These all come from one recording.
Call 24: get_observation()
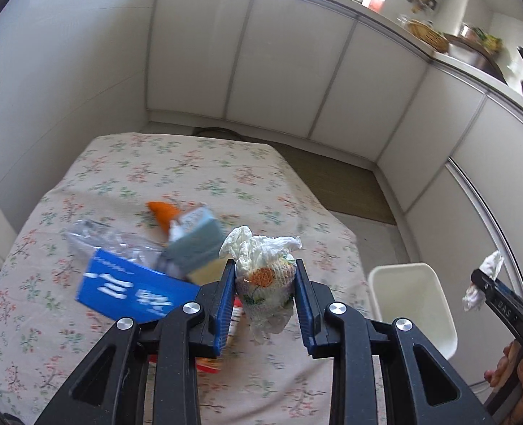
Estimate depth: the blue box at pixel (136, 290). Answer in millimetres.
152 millimeters.

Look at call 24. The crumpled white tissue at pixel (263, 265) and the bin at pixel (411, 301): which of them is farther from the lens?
The bin.

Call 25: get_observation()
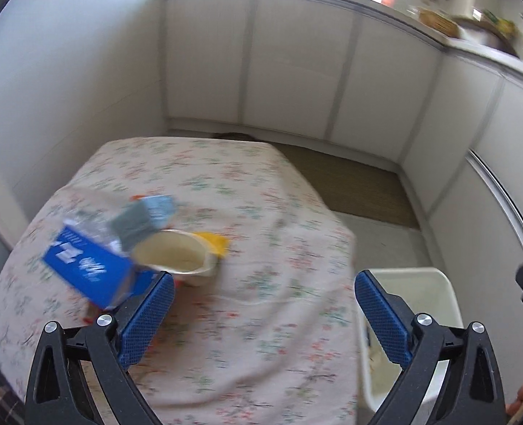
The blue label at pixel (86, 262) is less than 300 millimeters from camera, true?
Yes.

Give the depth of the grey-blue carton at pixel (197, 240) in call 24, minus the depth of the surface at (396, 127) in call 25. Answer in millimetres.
-642 millimeters.

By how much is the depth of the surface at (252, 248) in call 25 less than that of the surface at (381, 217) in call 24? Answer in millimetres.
579 millimeters.

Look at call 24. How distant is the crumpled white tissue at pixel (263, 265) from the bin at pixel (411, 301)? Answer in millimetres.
510 millimeters.

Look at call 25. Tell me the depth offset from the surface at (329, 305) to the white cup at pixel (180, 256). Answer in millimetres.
-48 millimeters.

